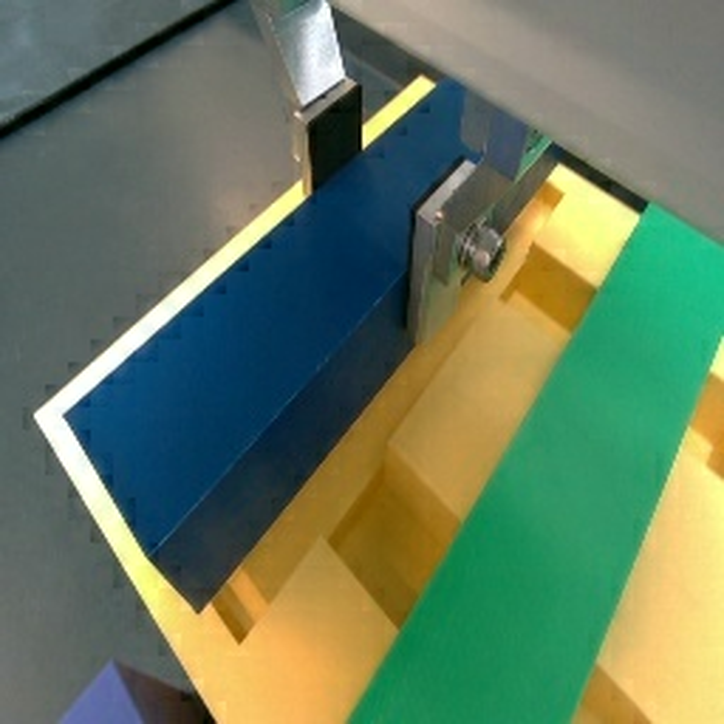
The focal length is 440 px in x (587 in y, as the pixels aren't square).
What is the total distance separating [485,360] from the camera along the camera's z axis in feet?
0.553

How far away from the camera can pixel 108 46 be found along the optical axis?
340mm

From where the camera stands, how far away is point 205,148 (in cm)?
30.8

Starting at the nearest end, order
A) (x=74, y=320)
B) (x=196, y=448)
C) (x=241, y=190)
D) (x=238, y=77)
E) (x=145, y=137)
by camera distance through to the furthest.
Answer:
(x=196, y=448) → (x=74, y=320) → (x=241, y=190) → (x=145, y=137) → (x=238, y=77)

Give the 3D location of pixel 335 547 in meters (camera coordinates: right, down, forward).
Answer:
(-0.007, 0.051, 0.161)

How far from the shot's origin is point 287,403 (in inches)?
4.03

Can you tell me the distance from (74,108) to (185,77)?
0.268ft

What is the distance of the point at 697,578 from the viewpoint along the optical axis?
0.135 meters

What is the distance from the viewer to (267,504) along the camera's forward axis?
0.115 m

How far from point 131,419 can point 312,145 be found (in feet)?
0.248

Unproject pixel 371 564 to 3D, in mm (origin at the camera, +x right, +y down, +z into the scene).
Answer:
(7, 57, 165)

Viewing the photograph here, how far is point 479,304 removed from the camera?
0.192m

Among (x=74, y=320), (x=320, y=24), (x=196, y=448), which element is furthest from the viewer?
(x=74, y=320)

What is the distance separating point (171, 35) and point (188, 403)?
362mm

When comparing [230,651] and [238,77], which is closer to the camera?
[230,651]

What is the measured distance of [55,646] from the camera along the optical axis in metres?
0.173

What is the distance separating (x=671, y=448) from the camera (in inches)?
4.89

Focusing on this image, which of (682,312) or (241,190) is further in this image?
(241,190)

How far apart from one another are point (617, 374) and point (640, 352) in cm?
1.2

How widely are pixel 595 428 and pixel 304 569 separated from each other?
9.2 centimetres

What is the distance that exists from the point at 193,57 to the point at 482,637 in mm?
382

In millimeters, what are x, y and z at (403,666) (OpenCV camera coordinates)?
(11, 53, 101)

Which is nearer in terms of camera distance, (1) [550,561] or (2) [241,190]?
(1) [550,561]
